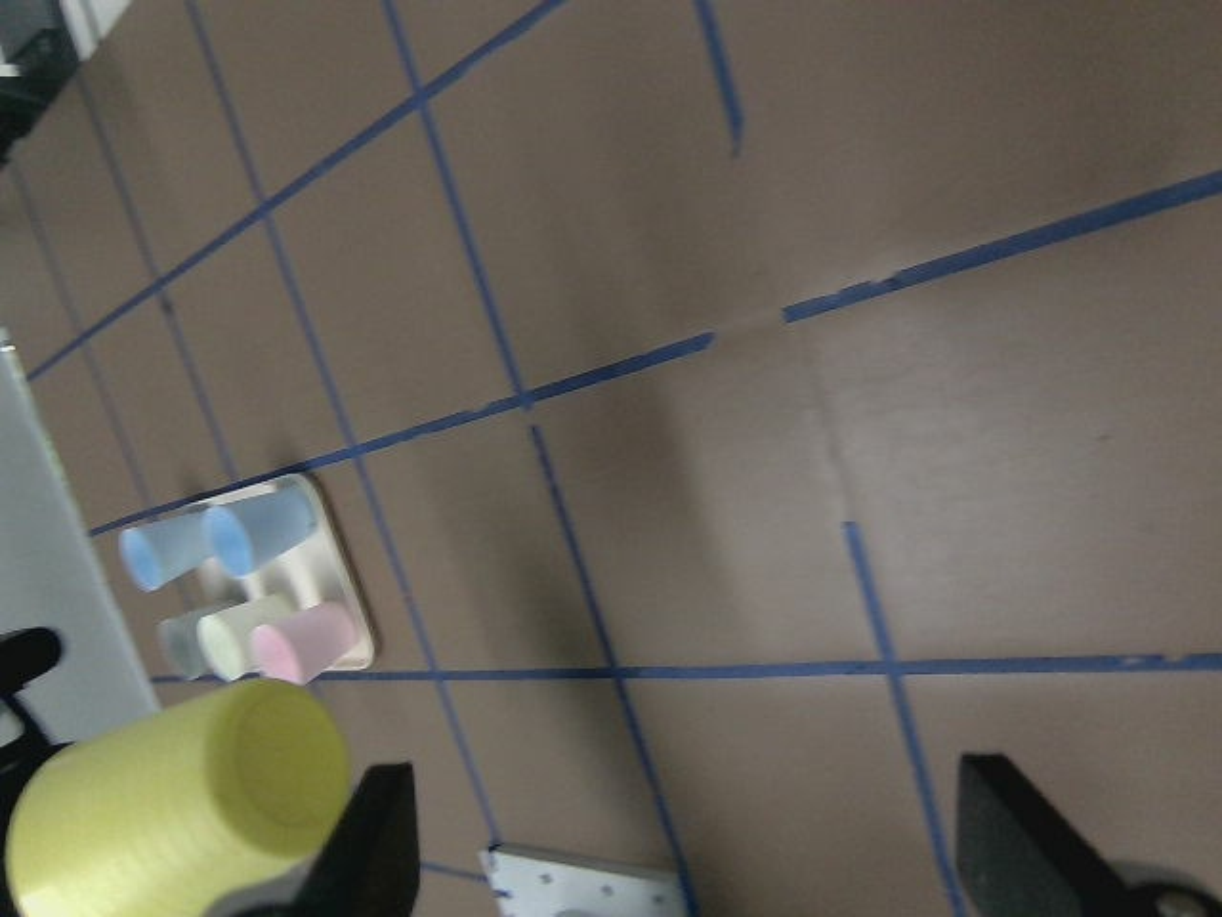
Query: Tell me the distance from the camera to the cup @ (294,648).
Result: Roughly 0.880m.
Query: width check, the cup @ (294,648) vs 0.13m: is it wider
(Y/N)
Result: N.
